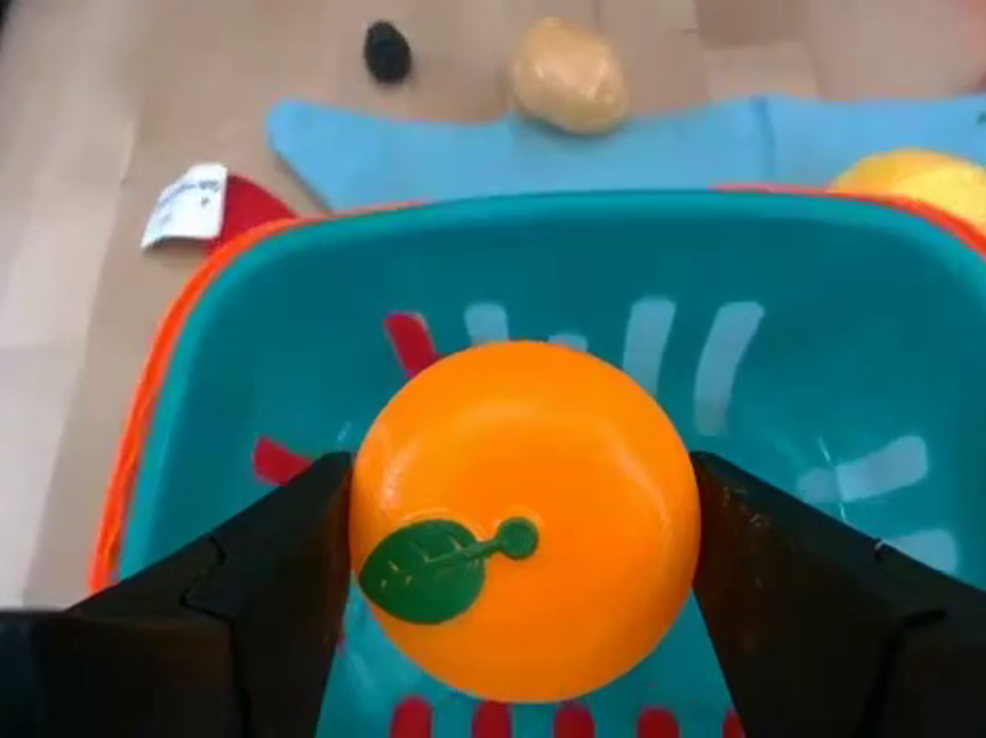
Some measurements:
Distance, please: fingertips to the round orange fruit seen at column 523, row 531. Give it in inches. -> About 0.9 in from the round orange fruit seen at column 523, row 531.
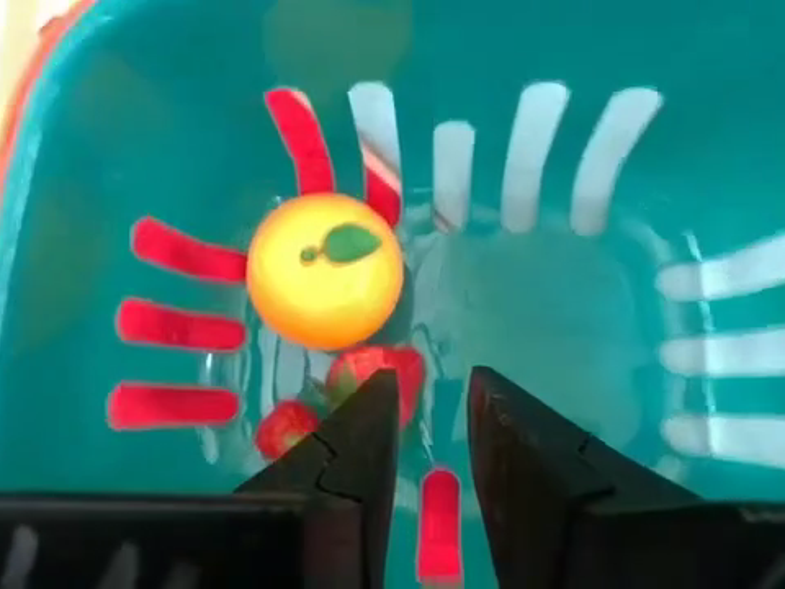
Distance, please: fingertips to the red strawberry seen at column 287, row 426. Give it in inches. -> About 3.6 in from the red strawberry seen at column 287, row 426.
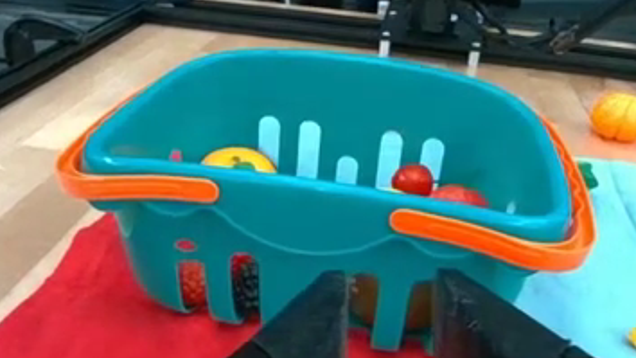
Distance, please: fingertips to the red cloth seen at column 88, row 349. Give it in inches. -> About 8.5 in from the red cloth seen at column 88, row 349.
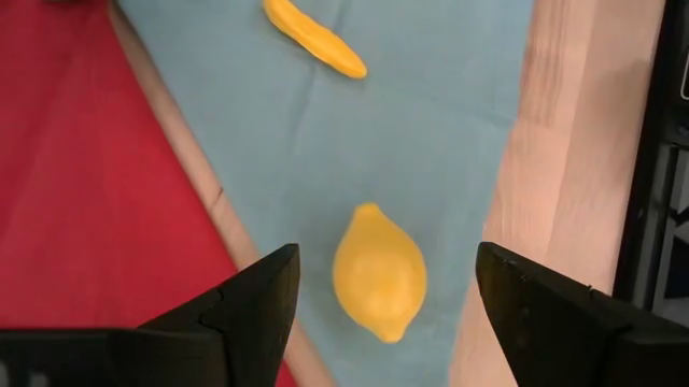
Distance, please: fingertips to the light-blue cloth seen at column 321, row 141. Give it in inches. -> About 3.7 in from the light-blue cloth seen at column 321, row 141.
